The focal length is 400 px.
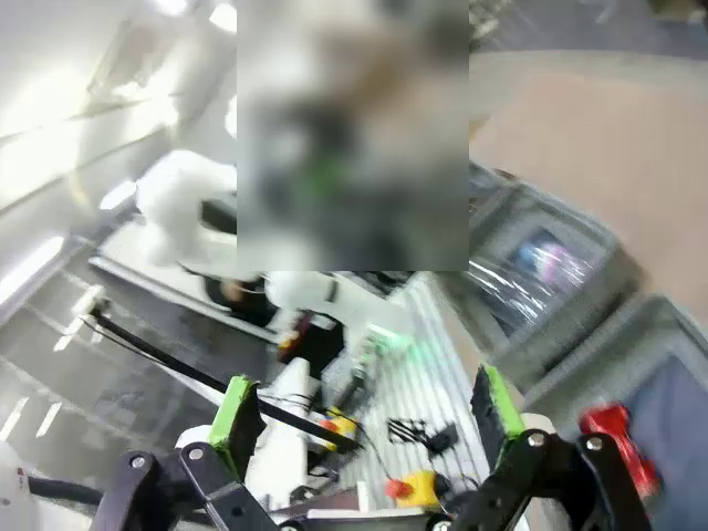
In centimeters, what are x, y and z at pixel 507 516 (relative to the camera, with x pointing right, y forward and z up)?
(3.4, 7.3, -5.3)

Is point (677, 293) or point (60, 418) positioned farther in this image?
point (60, 418)

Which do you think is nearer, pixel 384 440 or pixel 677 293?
pixel 677 293

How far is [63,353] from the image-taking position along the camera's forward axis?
2.645 m

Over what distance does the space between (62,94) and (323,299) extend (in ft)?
8.579

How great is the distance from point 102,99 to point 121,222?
5.511 feet

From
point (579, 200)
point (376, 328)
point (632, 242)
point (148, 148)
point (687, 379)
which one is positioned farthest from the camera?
point (148, 148)

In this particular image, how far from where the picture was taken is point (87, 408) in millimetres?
2534

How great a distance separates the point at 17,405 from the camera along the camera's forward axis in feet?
6.864

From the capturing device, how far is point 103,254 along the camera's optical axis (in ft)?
11.362

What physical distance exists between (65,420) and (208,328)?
6.021 ft

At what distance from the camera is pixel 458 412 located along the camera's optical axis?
0.768 meters

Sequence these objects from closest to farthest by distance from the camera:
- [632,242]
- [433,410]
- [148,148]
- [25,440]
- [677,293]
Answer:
[677,293] < [632,242] < [433,410] < [25,440] < [148,148]

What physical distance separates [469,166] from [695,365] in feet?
2.461

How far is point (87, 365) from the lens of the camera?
2.752 meters

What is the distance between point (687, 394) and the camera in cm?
29.8

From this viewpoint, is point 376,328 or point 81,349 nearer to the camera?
point 376,328

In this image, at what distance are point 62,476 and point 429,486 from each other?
2804 mm

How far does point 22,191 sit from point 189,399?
89.13 inches

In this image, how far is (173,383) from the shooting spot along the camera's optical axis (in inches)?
127.18

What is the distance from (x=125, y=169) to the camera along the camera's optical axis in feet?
12.063

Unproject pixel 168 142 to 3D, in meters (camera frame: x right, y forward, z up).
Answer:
(-2.201, 4.250, 1.570)

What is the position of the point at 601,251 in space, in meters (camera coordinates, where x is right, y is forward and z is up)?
(0.340, 0.483, 0.032)
